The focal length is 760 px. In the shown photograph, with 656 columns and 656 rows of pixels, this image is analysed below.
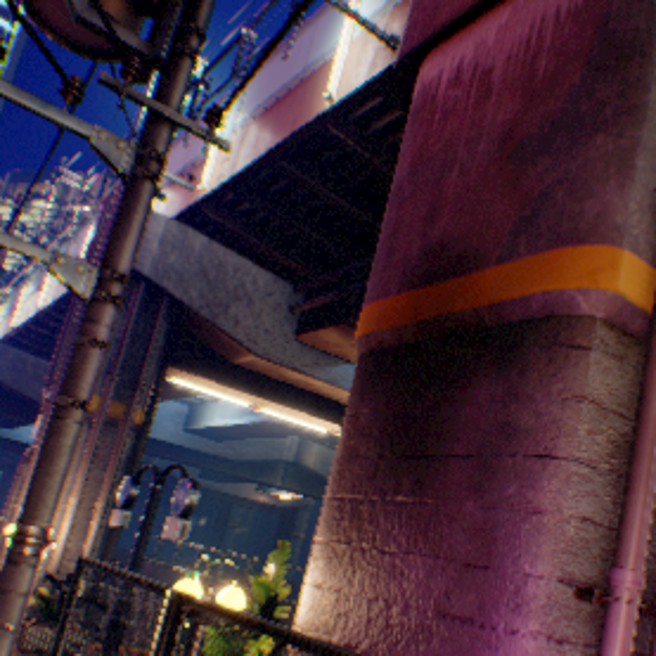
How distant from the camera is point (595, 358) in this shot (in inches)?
196

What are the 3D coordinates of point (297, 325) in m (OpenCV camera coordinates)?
(-0.61, 0.04, 19.18)

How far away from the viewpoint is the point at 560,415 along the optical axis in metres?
4.90

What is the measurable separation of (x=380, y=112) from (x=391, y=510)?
326 inches

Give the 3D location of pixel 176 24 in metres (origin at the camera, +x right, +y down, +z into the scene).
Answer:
(-0.99, -2.09, 6.01)

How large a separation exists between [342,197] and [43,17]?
28.9 ft

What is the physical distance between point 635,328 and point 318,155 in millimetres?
10064

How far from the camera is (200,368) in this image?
19.3m

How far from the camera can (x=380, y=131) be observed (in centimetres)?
1294

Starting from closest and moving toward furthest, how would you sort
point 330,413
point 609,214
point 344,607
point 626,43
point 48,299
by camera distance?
point 609,214 < point 626,43 < point 344,607 < point 330,413 < point 48,299

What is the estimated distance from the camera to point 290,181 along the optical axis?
1552 cm

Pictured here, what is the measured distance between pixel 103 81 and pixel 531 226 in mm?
3115

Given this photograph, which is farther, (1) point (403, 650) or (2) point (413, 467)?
(2) point (413, 467)

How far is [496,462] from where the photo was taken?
16.9 ft

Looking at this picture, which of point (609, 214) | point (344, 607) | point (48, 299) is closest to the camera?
point (609, 214)

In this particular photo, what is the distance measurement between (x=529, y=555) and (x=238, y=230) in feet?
45.8

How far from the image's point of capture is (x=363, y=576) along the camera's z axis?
19.8 feet

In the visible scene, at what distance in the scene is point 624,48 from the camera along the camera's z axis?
223 inches

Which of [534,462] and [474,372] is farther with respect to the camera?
[474,372]

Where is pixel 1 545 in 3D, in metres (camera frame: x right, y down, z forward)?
(-6.85, 4.80, 17.28)

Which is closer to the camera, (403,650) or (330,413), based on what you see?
(403,650)

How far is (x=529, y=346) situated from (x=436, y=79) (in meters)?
3.69

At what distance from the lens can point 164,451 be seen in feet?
135
